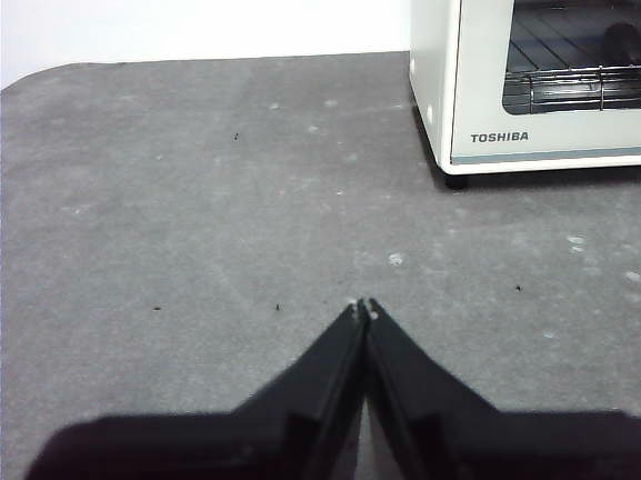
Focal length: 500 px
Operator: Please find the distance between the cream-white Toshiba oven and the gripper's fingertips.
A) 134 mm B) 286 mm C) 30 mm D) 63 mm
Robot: B)
